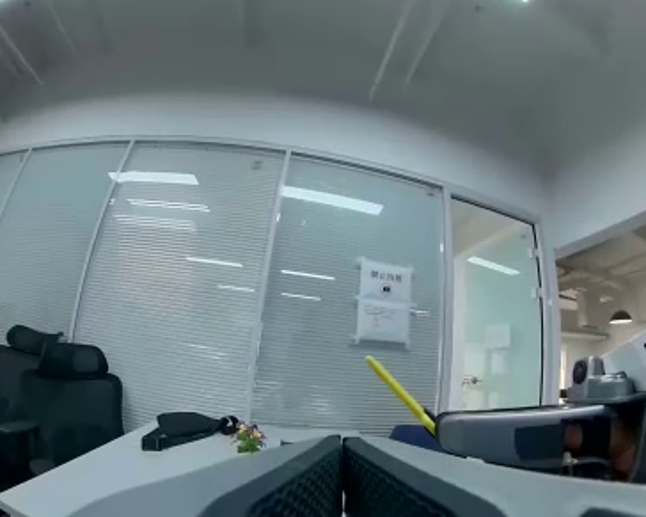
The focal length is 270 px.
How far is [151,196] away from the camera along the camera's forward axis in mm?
1502

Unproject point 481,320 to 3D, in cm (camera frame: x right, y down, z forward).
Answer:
(104.2, 37.8, 155.4)

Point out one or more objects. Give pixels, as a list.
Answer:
- knife (400, 393)

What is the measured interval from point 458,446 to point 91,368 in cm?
155.3

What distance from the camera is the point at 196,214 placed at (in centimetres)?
149.6

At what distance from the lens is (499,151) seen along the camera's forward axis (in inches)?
80.06

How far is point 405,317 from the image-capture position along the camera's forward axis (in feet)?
4.741

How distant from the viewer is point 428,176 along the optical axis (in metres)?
1.783

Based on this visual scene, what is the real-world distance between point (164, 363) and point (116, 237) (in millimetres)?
801

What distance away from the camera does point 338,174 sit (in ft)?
5.602

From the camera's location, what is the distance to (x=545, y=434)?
0.324 ft

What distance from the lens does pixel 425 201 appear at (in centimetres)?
173.7

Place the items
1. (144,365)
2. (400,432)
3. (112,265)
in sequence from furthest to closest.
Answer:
1. (112,265)
2. (144,365)
3. (400,432)

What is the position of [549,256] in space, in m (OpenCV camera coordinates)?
(1.791, -0.085, 1.759)

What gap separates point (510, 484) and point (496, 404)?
1.917 meters

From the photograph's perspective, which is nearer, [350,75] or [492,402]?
[492,402]

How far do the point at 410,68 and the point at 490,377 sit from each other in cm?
229.8

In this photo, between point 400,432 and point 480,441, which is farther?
point 400,432
